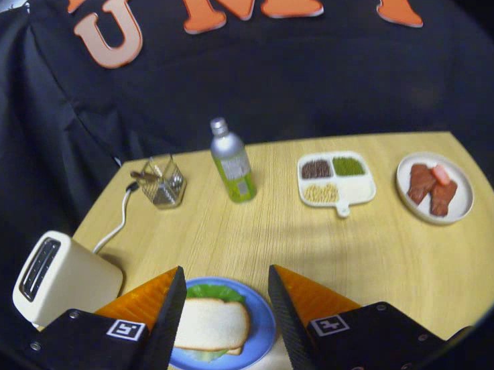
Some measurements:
What would you say the width of the bottle near (232, 161) is? In m, please. Digits only.
0.059
the divided tray near (336, 180) vs the blue plate near (262, 332), which is further away
divided tray
What's the distance to the bread slice near (212, 324) from the camera position? In m, please. Digits only.
0.252
Tell me how far into the scene the toaster near (64, 278) sits, measured from the camera. In m, please. Digits only.
0.243
